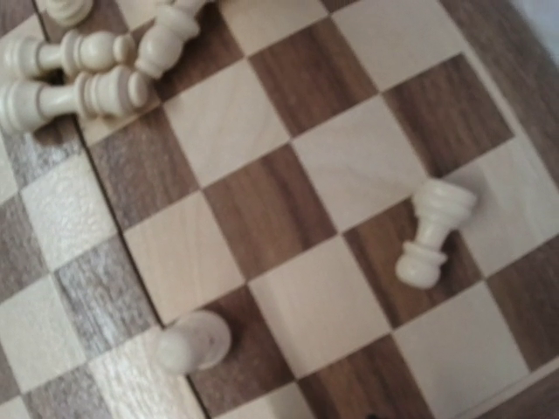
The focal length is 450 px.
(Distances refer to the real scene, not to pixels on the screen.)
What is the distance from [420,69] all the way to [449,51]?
0.44 inches

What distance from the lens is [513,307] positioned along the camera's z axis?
0.377 feet

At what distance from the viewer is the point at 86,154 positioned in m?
0.14

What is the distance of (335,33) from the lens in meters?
0.13

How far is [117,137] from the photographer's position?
136 millimetres

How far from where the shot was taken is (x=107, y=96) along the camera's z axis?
124 millimetres

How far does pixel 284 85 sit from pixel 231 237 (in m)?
0.05

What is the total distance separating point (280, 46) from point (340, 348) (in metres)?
0.09

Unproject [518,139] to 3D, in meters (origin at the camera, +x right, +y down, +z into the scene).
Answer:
(0.072, -0.021, 0.121)

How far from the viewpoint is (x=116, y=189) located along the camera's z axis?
13.4 cm

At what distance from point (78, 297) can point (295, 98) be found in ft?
0.30

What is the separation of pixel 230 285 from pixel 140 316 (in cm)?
2.9

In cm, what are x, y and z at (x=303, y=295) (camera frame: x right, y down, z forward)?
(0.8, 2.4, 12.3)

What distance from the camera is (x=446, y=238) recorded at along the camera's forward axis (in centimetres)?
12.0

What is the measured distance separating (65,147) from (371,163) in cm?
9.8

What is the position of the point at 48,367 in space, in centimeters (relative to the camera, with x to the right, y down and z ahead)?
(-7.3, 5.1, 13.0)

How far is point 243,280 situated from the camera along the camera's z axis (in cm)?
12.5

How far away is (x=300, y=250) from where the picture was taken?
0.409 feet
